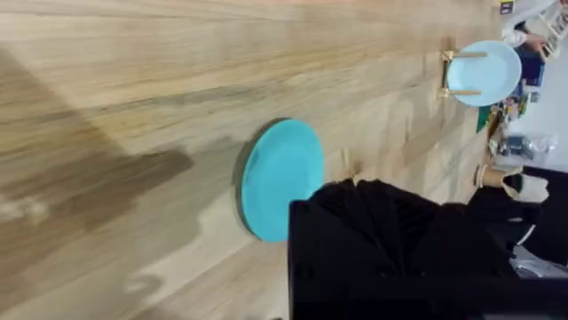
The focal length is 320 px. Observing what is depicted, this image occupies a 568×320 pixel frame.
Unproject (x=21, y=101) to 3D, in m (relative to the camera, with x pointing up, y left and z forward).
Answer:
(0.029, 0.121, 0.150)

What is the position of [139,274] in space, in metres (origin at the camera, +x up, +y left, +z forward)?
(-0.072, 0.093, 0.211)

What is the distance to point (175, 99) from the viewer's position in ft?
0.69

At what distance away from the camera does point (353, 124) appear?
1.290 ft

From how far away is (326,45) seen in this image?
0.32 metres

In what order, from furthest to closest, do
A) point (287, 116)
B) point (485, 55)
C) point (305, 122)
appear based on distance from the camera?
point (485, 55)
point (305, 122)
point (287, 116)

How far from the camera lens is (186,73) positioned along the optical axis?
0.21 meters

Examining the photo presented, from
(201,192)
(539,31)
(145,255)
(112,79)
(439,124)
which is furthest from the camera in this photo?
(539,31)

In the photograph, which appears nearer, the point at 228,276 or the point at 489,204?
the point at 228,276

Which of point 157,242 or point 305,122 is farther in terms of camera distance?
point 305,122

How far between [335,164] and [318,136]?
5.3cm

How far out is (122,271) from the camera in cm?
20.2

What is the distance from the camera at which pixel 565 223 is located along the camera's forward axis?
6.706 feet

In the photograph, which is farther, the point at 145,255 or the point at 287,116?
the point at 287,116

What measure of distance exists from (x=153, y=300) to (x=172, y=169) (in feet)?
0.30

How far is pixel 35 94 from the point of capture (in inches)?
6.04

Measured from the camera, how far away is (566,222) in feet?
6.71

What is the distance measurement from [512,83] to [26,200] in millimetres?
688

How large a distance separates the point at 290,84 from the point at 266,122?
0.146 ft

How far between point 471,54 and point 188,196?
1.923 feet

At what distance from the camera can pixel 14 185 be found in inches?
6.04

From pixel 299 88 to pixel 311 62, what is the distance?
1.15 inches

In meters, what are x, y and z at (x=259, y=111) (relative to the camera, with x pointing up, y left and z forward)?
(0.043, 0.018, 0.268)
